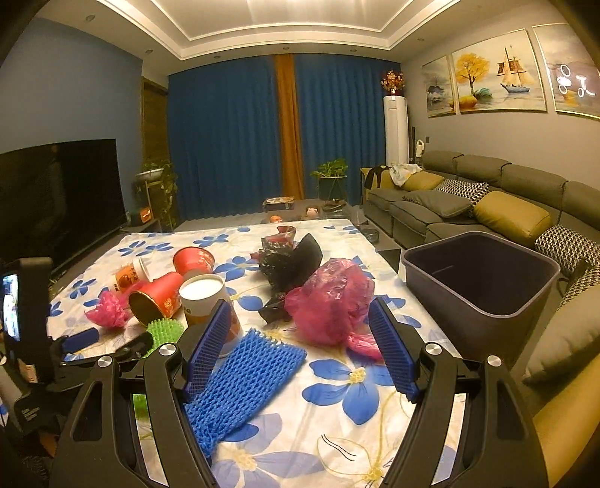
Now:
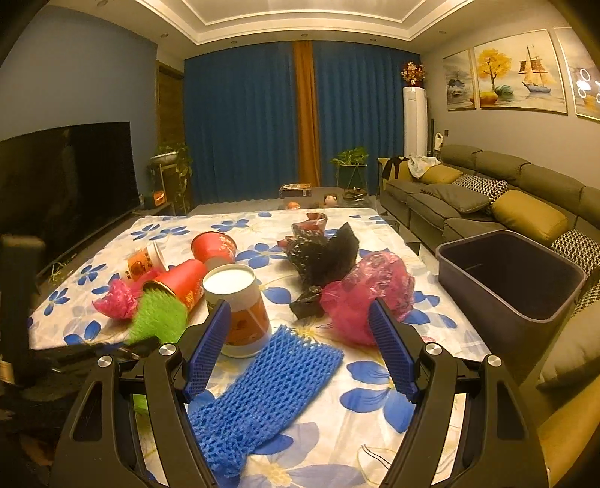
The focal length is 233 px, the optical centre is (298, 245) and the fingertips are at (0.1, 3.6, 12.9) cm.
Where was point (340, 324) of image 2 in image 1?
[302, 326]
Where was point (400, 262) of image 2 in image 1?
[356, 268]
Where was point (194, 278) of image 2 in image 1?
[173, 288]
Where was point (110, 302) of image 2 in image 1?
[100, 312]
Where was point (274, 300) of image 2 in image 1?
[247, 307]
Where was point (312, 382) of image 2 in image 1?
[275, 377]
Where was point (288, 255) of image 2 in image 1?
[260, 266]
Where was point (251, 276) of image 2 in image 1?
[220, 284]
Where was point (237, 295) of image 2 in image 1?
[205, 301]
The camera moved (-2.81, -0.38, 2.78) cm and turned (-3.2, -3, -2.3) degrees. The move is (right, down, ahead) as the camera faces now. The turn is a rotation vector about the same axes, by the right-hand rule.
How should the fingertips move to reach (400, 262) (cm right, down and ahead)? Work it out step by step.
Match in image 1: (356, 268)
Lens distortion: too large to triangulate
Depth by eye ≈ 22.3 cm
Right of the camera ≈ 10.5 cm
Down from the camera ≈ 1.7 cm
Offset = (right, down, depth) - fingertips = (10.5, 1.7, 22.3) - (0.1, 3.6, 12.9) = (10.4, -1.9, 9.4) cm
Would closing now pinch that exact spot? no
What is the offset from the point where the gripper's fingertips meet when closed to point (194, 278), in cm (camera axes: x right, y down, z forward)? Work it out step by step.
Match in image 1: (173, 288)
Lens distortion: too large to triangulate
Depth by eye ≈ 28.5 cm
Right of the camera ≈ -13.9 cm
Down from the camera ≈ 4.3 cm
Offset = (right, down, depth) - fingertips = (-13.9, 4.3, 28.5) - (0.1, 3.6, 12.9) = (-14.0, 0.7, 15.6) cm
Would closing now pinch that exact spot? no
